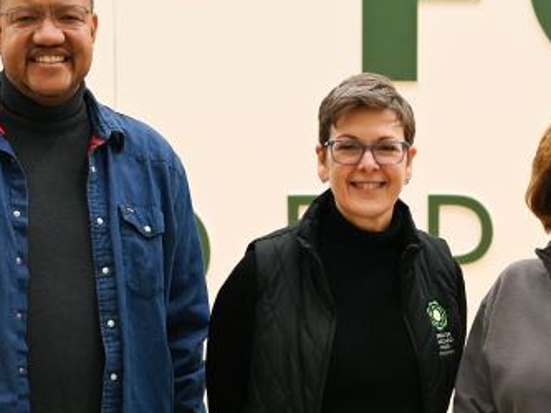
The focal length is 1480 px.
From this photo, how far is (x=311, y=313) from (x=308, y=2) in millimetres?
2051

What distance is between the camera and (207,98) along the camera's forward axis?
425 centimetres

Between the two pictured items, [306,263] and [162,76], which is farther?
[162,76]

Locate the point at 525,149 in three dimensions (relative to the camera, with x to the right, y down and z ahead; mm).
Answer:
(696, -159, 4128)

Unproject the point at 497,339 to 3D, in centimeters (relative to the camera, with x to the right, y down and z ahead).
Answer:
(33, 20, 222)

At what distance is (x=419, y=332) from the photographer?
2.30 m

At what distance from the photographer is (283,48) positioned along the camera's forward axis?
422 centimetres

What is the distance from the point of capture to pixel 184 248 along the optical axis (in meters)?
2.48

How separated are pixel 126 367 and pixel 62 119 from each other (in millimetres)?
398

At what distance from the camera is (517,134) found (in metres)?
4.13

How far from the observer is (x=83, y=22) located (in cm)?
228

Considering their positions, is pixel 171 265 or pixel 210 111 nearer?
pixel 171 265

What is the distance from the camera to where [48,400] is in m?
2.22

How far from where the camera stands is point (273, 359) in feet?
7.51

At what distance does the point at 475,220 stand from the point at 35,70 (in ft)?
6.98

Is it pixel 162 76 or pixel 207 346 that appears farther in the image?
pixel 162 76

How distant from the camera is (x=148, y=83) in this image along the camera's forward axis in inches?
168

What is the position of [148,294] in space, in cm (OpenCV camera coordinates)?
(-20, 14, 231)

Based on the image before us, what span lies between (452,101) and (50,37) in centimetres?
209

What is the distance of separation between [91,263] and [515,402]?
674mm

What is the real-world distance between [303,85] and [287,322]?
1995 mm
